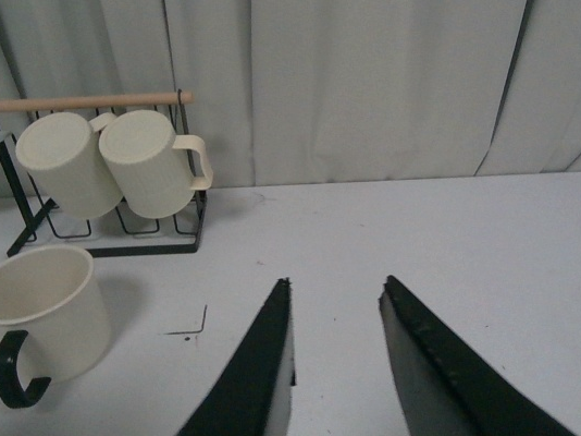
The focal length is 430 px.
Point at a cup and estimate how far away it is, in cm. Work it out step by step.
Position in the image: (40, 300)
Opposite edges: (22, 254), (62, 381)
Size in pixels = √((62 − 22)² + (381 − 254)²) = 133 px
Actual size ≈ 11.8 cm
Distance from the camera = focal length × actual size ÷ size in pixels = 430 × 11.8 ÷ 133 = 38.2 cm
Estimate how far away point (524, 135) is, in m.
0.614
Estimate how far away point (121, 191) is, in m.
0.492
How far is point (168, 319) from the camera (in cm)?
43.7
